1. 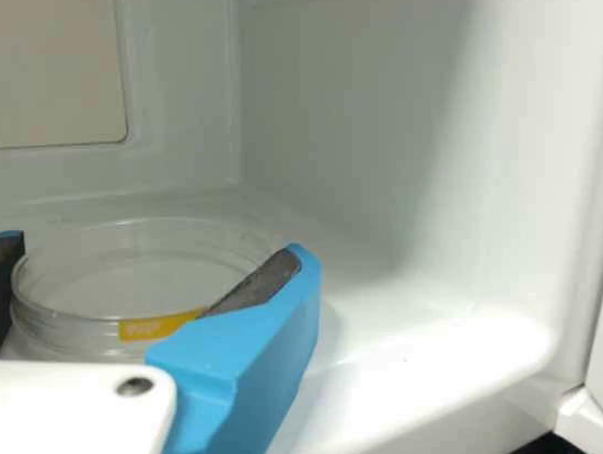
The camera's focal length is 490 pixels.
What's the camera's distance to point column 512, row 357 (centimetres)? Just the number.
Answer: 15.9
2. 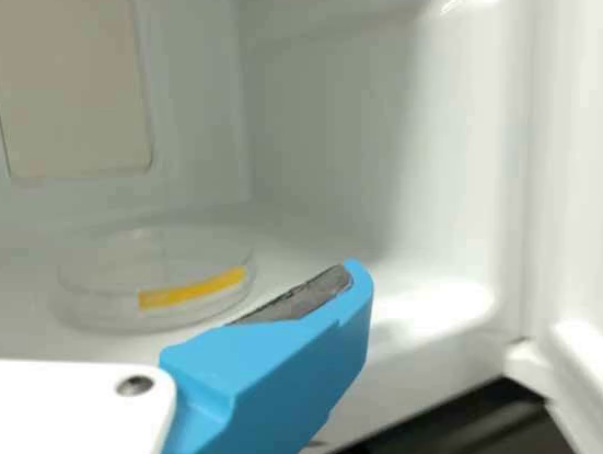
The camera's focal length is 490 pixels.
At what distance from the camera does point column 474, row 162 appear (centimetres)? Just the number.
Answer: 21.0
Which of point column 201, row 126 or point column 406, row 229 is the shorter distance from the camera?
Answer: point column 406, row 229
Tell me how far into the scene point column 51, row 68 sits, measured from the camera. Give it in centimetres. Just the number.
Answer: 32.6
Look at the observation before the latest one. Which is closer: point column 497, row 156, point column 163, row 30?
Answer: point column 497, row 156
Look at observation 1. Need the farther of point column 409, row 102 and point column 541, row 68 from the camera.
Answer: point column 409, row 102
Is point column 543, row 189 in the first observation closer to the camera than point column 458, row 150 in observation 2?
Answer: Yes.
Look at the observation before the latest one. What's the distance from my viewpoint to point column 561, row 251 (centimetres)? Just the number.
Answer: 15.9
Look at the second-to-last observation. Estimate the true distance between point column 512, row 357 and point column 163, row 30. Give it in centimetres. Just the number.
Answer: 26.2
